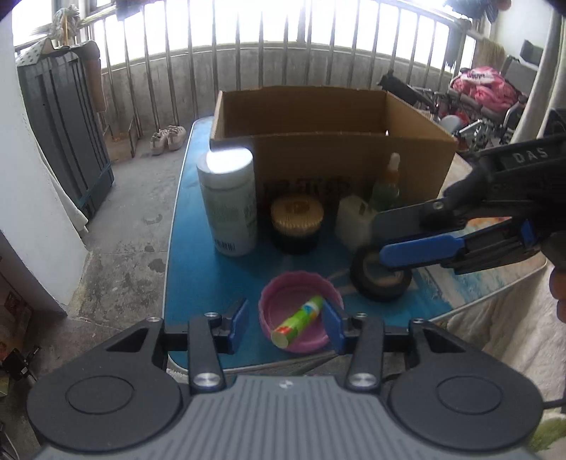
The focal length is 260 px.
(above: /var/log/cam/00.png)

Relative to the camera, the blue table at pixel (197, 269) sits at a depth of 27.4 centimetres.
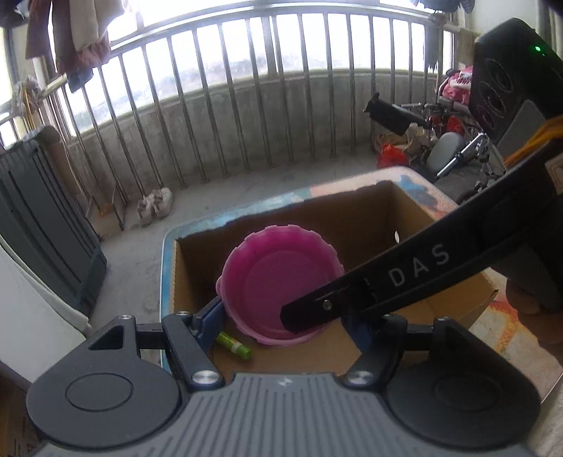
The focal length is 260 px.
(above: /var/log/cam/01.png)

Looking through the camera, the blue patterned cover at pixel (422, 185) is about 44.8 centimetres away.
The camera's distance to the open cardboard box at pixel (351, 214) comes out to 36.0 centimetres.
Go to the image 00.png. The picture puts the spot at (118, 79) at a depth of 144.4 centimetres.
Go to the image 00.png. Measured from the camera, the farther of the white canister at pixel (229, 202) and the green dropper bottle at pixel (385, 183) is the green dropper bottle.
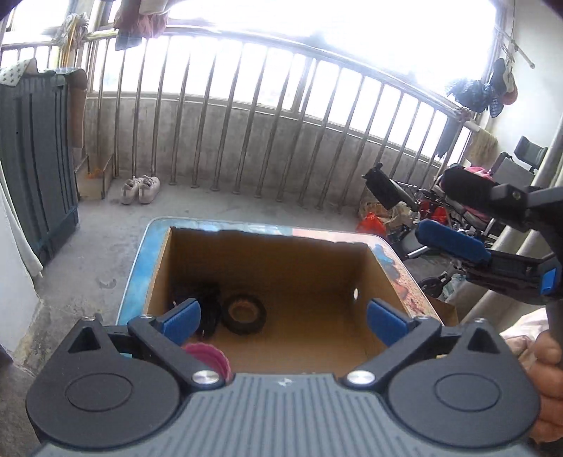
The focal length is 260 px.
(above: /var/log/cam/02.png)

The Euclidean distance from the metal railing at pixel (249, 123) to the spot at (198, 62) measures 54.7 centimetres.
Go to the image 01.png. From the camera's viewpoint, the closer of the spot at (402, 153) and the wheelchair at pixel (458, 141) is the wheelchair at pixel (458, 141).
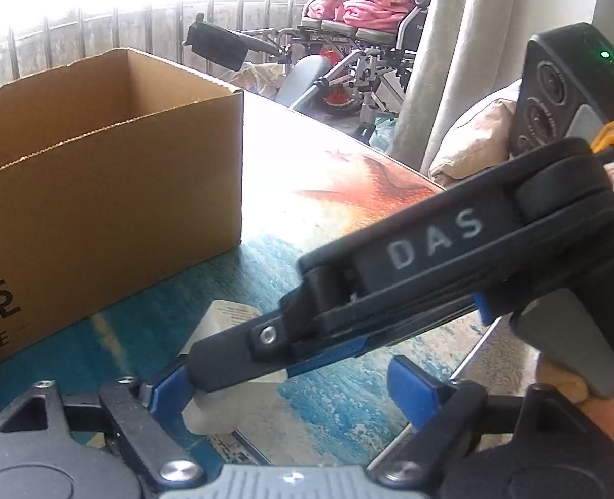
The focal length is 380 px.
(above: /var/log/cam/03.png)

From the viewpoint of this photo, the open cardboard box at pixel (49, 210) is 16.0 centimetres away.
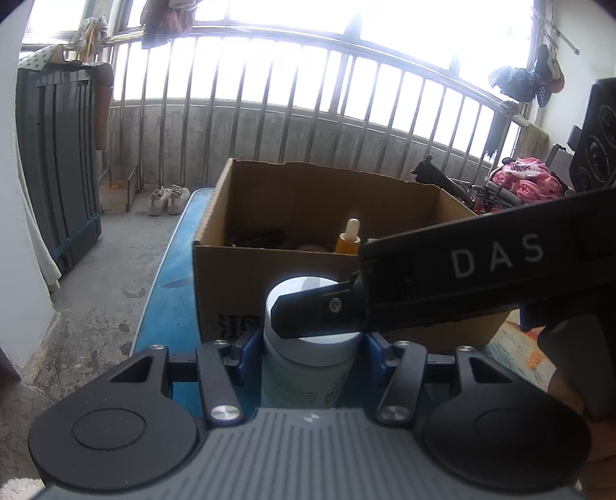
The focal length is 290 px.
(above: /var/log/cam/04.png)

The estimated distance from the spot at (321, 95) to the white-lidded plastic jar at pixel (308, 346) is 171.5 centimetres.
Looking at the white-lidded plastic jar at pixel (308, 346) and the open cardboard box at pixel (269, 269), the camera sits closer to the white-lidded plastic jar.
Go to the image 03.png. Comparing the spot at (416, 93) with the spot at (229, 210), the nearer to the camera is the spot at (229, 210).
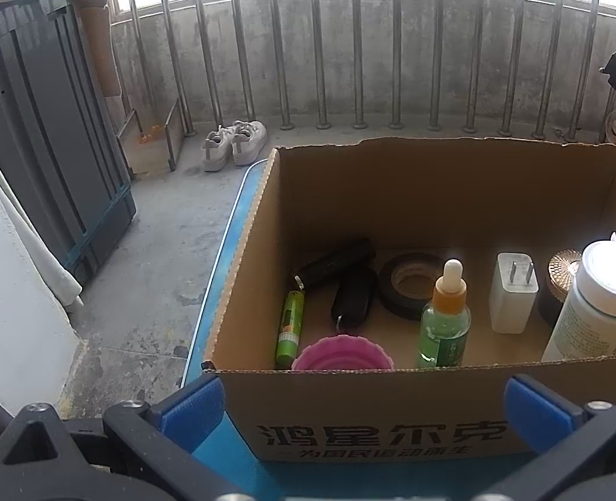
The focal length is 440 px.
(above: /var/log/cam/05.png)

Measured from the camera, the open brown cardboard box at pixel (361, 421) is 22.2 centimetres away.
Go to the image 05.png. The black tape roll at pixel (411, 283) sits 38.4 centimetres from the camera.
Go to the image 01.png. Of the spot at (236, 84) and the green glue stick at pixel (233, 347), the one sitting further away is the spot at (236, 84).
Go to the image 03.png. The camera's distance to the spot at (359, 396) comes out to 18.9 centimetres.
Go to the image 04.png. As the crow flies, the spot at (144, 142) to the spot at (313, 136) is 115.3 centimetres.
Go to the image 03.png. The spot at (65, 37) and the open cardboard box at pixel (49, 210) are 161.9 centimetres apart.
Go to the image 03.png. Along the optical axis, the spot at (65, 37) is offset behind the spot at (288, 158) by 79.9 centimetres.
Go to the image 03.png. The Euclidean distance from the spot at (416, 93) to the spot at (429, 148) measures 17.5 centimetres.
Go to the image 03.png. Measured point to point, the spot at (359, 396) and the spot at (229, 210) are 14.3 centimetres apart.
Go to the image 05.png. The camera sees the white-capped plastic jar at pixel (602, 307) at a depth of 21.9 centimetres.
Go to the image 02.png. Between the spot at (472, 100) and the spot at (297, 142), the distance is 115.2 centimetres.
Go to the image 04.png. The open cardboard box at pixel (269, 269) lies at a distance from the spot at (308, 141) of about 164.9 centimetres.
